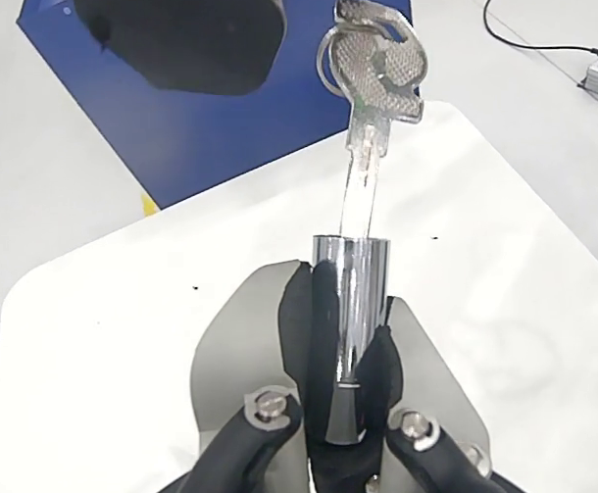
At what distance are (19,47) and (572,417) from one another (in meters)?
3.16

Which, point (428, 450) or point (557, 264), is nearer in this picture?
point (428, 450)

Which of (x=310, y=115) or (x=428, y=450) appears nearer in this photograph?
(x=428, y=450)

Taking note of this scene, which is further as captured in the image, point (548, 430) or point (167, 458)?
point (167, 458)

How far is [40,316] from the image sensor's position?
1.820 ft

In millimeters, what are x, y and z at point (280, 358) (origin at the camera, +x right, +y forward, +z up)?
(-4, 94, -23)

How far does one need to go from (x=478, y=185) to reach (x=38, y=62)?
265.2 centimetres

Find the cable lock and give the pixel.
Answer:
(359, 315)

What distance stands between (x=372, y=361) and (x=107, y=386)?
16.91 inches

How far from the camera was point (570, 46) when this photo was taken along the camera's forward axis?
1.54m

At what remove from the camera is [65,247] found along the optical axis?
1.59 metres

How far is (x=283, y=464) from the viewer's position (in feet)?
0.26

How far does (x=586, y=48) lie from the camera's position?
4.943 feet

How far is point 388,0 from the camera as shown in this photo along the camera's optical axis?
1.870 feet

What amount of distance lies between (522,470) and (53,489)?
0.40 m

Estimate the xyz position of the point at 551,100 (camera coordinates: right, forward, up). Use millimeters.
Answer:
(770, 1416, 451)

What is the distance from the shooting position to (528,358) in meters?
0.36

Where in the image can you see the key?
[379,77]

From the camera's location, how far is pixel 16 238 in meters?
1.70
